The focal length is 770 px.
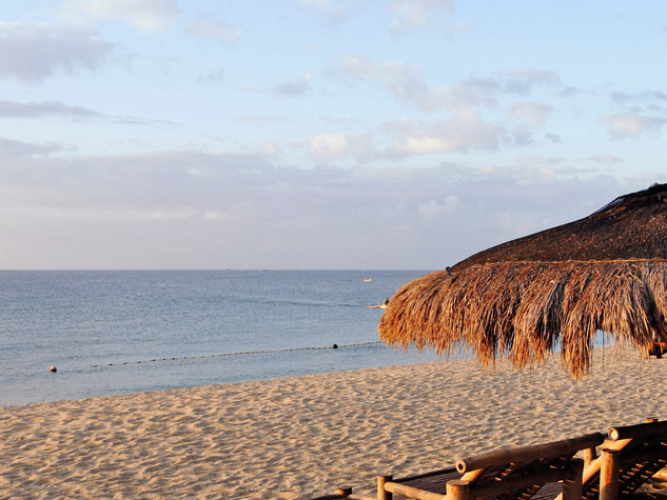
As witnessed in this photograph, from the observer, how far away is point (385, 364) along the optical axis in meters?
22.8

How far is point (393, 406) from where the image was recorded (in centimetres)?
1074

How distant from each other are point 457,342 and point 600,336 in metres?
0.73

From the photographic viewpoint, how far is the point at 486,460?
10.6 ft

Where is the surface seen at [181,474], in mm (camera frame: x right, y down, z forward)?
(-1389, 2062, 7017)

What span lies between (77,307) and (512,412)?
171 ft

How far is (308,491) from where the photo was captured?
6347 millimetres

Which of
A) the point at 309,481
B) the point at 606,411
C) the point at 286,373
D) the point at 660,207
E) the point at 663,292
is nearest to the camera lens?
the point at 663,292

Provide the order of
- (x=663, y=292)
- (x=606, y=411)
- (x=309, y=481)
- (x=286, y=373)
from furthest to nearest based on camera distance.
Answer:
(x=286, y=373), (x=606, y=411), (x=309, y=481), (x=663, y=292)

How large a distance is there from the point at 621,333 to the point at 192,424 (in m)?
7.14

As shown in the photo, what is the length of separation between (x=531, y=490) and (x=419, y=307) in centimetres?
116

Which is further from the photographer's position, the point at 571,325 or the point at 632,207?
the point at 632,207

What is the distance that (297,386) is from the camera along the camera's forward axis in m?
13.7

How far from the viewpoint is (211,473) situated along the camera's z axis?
7035mm

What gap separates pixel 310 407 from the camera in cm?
1087

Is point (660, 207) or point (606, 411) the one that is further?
point (606, 411)

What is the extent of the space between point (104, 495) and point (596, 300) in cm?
457

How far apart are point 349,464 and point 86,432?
3730 millimetres

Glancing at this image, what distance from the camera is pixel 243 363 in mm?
23973

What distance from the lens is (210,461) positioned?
753 cm

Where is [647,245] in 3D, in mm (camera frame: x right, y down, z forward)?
(1521, -18, 3715)

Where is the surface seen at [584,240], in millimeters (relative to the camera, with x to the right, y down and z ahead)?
(1291, -46, 3957)
